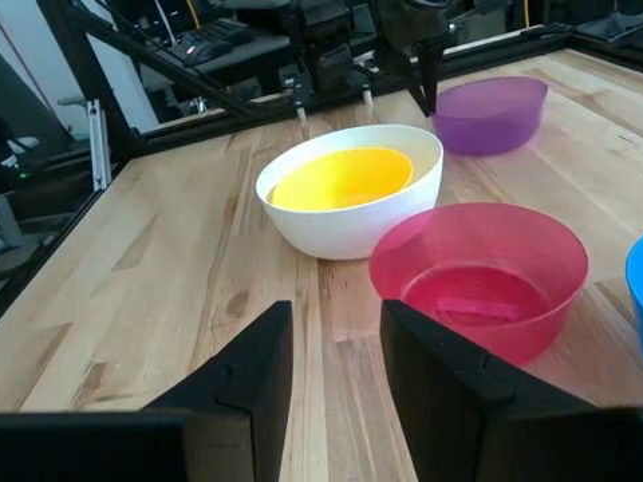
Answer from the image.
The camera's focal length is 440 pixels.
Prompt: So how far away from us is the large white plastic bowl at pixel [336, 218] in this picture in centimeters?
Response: 31.2 cm

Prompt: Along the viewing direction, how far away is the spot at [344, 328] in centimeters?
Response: 29.2 cm

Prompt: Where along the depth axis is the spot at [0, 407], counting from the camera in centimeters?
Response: 29.8 cm

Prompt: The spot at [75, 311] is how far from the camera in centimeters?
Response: 38.0 cm

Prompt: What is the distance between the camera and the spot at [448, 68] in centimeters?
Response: 69.7 cm

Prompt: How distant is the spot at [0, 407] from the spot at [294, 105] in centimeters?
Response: 55.6 cm

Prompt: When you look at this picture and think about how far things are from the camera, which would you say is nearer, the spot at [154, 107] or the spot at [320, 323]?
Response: The spot at [320, 323]

